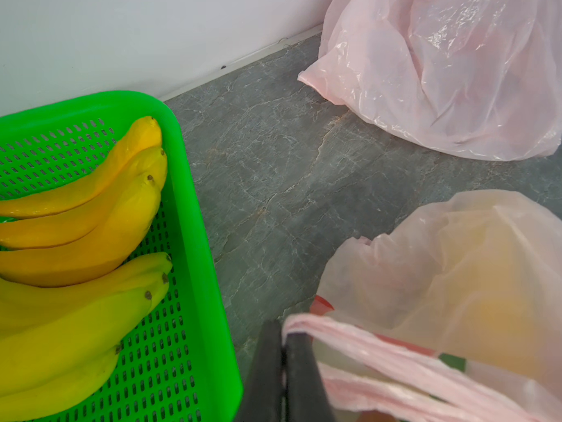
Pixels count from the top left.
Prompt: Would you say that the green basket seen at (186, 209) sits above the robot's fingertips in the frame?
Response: Yes.

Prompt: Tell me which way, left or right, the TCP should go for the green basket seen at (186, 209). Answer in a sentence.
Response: Measured against the claw, the green basket seen at (186, 209) lies left.

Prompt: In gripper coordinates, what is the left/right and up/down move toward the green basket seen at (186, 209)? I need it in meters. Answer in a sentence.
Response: The sideways and vertical offset from the gripper's axis to the green basket seen at (186, 209) is 0.066m to the left and 0.025m down.

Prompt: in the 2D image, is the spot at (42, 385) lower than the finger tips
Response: Yes.

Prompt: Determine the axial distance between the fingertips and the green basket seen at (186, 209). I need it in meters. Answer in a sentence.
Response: Along the gripper's pointing direction, the green basket seen at (186, 209) lies ahead of the fingertips by 0.113m.

